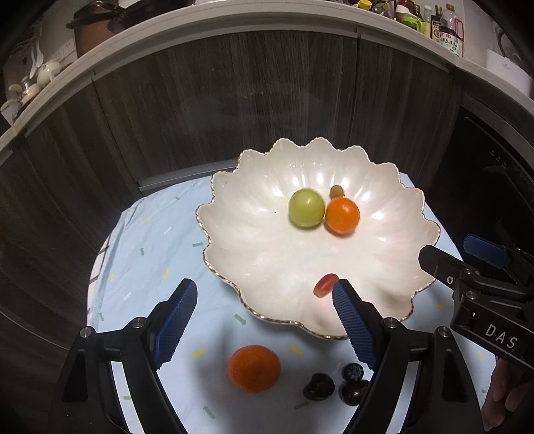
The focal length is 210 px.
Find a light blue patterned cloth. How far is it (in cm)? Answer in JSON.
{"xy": [158, 241], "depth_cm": 27.3}
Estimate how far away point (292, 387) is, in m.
0.153
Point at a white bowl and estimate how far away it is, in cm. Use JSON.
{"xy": [271, 261], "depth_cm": 24.1}
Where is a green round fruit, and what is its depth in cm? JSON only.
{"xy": [306, 204], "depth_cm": 24.4}
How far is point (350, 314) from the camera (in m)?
0.085
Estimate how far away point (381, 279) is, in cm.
20.5
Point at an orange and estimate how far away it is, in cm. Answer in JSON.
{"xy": [253, 368], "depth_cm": 14.1}
